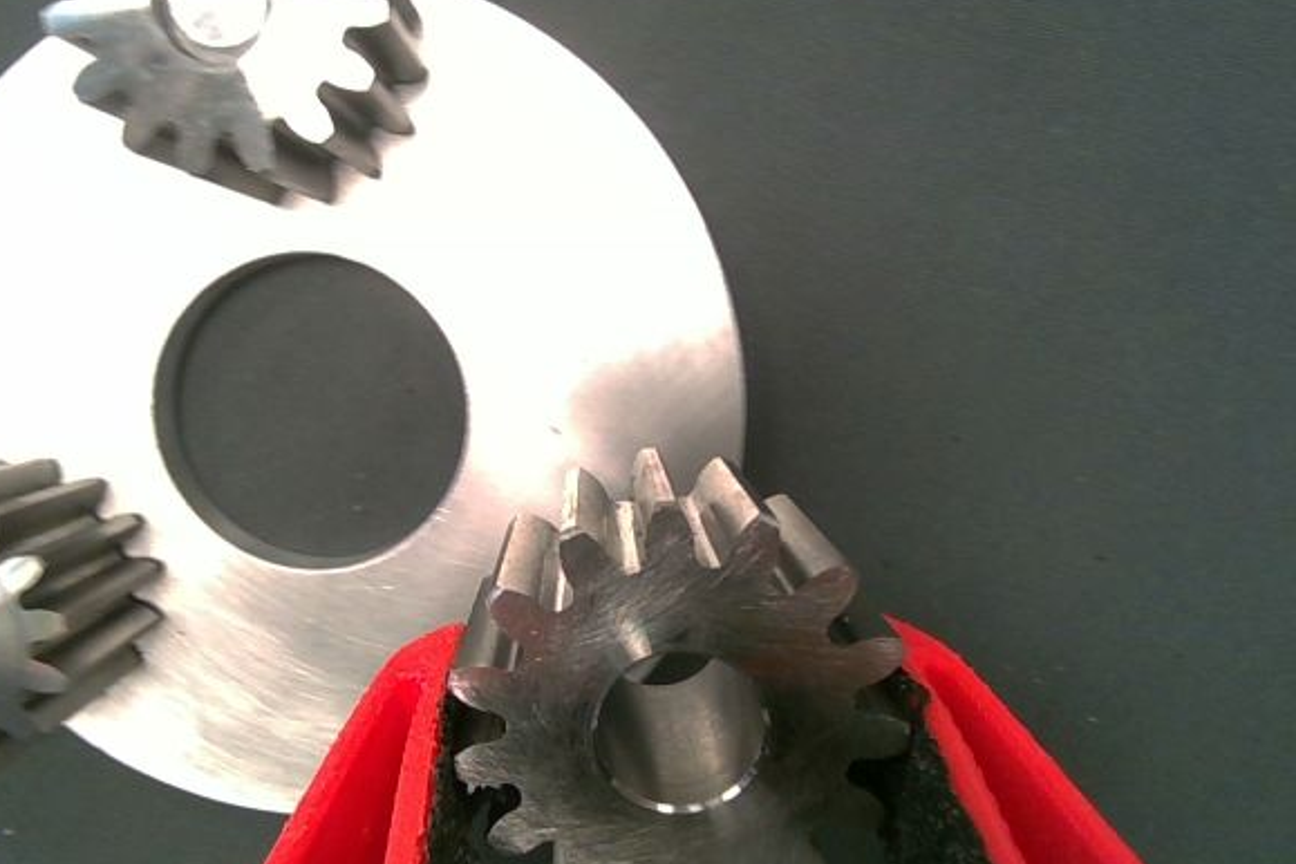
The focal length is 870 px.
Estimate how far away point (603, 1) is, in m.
0.132
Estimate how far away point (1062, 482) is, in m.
0.143
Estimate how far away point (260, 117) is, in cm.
10.3
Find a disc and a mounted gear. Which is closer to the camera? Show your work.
Disc: at (531, 211), depth ≈ 13.1 cm
Mounted gear: at (249, 30), depth ≈ 10.2 cm
Comparison: 10.2 < 13.1
Closer: mounted gear
